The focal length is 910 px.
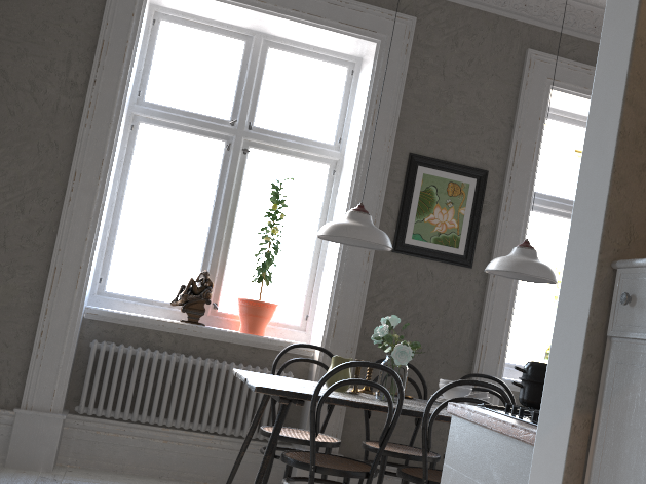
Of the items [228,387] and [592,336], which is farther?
[228,387]

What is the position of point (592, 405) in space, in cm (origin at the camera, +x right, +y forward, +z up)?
(61, 203, -37)

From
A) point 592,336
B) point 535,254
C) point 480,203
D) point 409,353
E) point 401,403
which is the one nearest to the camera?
point 592,336

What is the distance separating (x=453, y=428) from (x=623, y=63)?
1.31 m

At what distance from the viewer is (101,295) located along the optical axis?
551 centimetres

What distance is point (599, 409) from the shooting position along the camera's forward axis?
6.56 ft

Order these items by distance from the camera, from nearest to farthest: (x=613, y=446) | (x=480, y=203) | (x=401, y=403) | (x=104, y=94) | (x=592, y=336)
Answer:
(x=613, y=446), (x=592, y=336), (x=401, y=403), (x=104, y=94), (x=480, y=203)

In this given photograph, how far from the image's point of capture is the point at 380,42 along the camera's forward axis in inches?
216

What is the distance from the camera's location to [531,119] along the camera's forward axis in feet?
18.5

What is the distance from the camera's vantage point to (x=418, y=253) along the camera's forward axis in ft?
17.9

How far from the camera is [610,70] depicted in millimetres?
2186

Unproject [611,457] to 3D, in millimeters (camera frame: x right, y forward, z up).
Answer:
(621, 1909, -465)

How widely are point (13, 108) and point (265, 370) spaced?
2.02m

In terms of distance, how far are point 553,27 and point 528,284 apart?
456 cm

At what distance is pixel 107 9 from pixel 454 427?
3.39m

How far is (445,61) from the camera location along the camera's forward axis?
5.59 metres

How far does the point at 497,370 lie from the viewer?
551 centimetres

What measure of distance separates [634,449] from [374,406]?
225 centimetres

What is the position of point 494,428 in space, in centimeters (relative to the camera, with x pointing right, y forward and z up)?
(49, 254, -53)

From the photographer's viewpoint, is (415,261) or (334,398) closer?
(334,398)

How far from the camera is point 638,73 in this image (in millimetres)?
2098

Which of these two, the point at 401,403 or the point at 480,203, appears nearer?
the point at 401,403

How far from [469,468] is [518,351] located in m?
7.30
